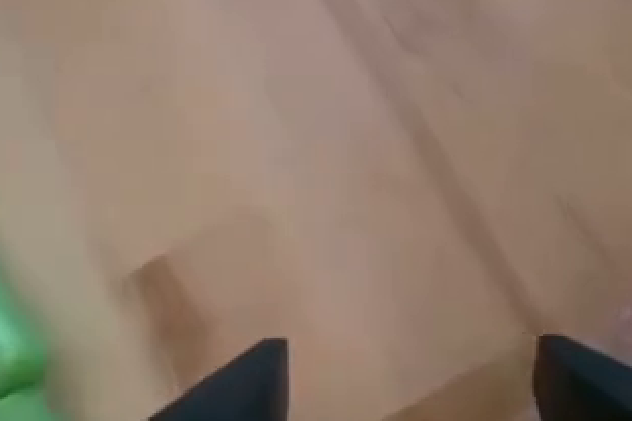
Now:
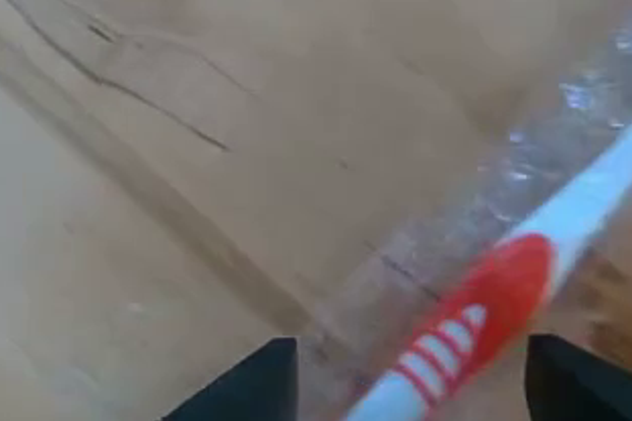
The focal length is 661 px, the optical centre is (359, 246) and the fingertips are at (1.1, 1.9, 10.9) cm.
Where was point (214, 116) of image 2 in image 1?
[475, 87]
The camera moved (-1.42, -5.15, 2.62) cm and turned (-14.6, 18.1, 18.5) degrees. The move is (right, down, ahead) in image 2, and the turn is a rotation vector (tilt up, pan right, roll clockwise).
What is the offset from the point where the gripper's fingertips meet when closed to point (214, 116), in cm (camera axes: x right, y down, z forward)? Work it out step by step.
Same point in image 1: (475, 87)
Lens distortion: small
Without the rotation = (475, 87) rotated by (14.6, -18.1, -18.5) degrees = (175, -105)
Parallax in y = -105 - 116 = -221 px
Pixels from centre = -105 - 246 = -351 px
Depth = (focal length * move down - pixels from centre * move ahead) / parallax = (661 * (-5.15) - (-351) * 2.62) / (-221) = (-3404.15 - (-919.62)) / (-221) = -2484.53 / (-221) = 11.2 cm
Right of the camera = (x - centre x) * depth / focal length = (214 - 359) * 11.2 / 661 = -2.5 cm
Down from the camera = (y - centre y) * depth / focal length = (116 - 246) * 11.2 / 661 = -2.2 cm
From the fingertips = (right, down, depth) - fingertips = (-2.5, -2.2, 11.2) - (1.1, 1.9, 10.9) = (-3.6, -4.1, 0.3) cm
Between the fingers? no
